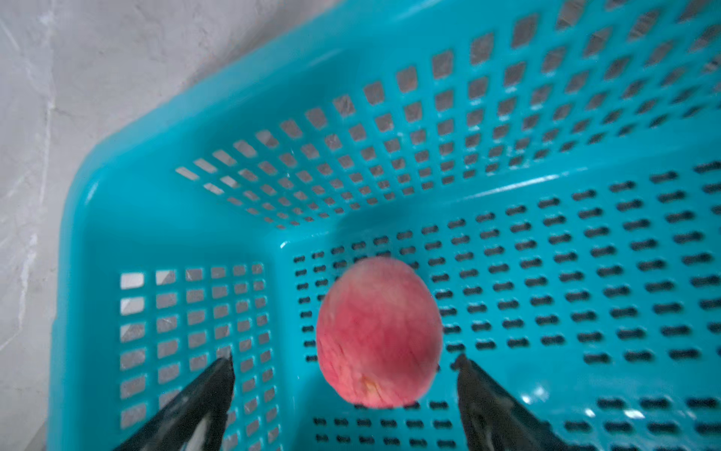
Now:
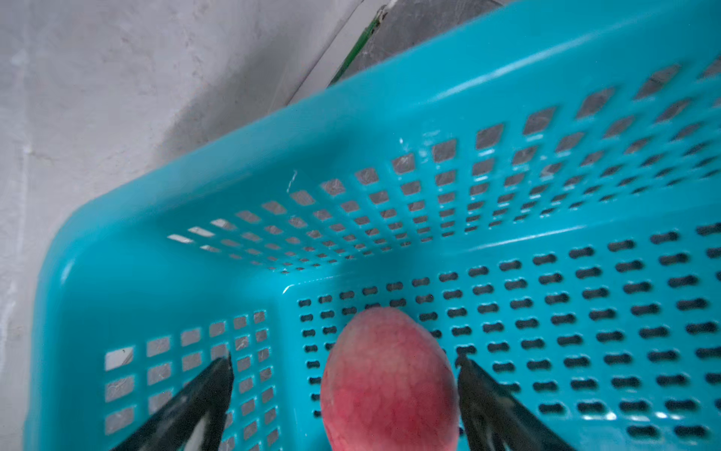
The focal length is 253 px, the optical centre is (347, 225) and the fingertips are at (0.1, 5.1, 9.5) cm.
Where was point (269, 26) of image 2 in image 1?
[270, 2]
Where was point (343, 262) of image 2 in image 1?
[333, 214]
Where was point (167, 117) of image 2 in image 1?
[175, 84]
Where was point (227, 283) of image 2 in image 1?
[227, 232]
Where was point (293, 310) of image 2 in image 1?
[288, 266]
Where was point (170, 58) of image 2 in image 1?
[178, 28]
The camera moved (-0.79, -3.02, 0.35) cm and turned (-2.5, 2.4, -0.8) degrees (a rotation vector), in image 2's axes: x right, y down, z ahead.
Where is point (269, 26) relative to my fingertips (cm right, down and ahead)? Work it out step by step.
Match in image 1: (270, 2)
Lens distortion: small
Without the rotation = (270, 2) rotated by (2.5, -2.4, 0.8) degrees = (258, -23)
Disparity in y = -23 - 26 = -49 px
Pixels from centre = -23 - 225 = -248 px
Depth = (focal length * move down - pixels from centre * move ahead) / disparity = (253 * (-3.02) - (-248) * 0.35) / (-49) = (-764.06 - (-86.8)) / (-49) = -677.26 / (-49) = 13.8 cm
Right of the camera ≈ -4.2 cm
Down from the camera ≈ -10.2 cm
From the fingertips = (right, down, depth) - fingertips = (-4.2, -10.2, 13.8) - (0.1, 5.1, 9.5) = (-4.3, -15.3, 4.3) cm
Between the fingers? no
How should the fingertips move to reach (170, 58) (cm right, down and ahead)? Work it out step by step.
Match in image 1: (178, 28)
Lens distortion: small
Without the rotation = (178, 28) rotated by (2.5, -2.4, 0.8) degrees = (159, 1)
Disparity in y = 1 - 58 = -57 px
Pixels from centre = 1 - 225 = -224 px
Depth = (focal length * move down - pixels from centre * move ahead) / disparity = (253 * (-3.02) - (-224) * 0.35) / (-57) = (-764.06 - (-78.4)) / (-57) = -685.66 / (-57) = 12.0 cm
Right of the camera ≈ -8.4 cm
Down from the camera ≈ -7.4 cm
From the fingertips = (right, down, depth) - fingertips = (-8.4, -7.4, 12.0) - (0.1, 5.1, 9.5) = (-8.5, -12.5, 2.5) cm
Between the fingers? no
